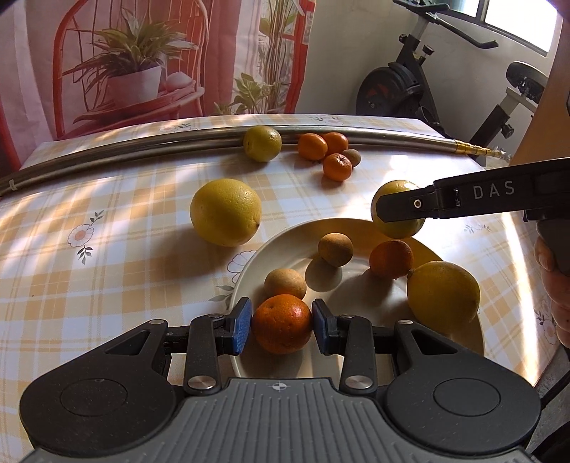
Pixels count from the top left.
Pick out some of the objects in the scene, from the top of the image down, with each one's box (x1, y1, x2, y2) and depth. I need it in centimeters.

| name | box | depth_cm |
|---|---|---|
| black exercise bike | [356, 0, 498, 136] | 102.1 |
| green potted plant | [63, 9, 198, 108] | 42.8 |
| long metal pole | [0, 125, 504, 196] | 31.3 |
| beige round plate | [230, 218, 484, 386] | 20.9 |

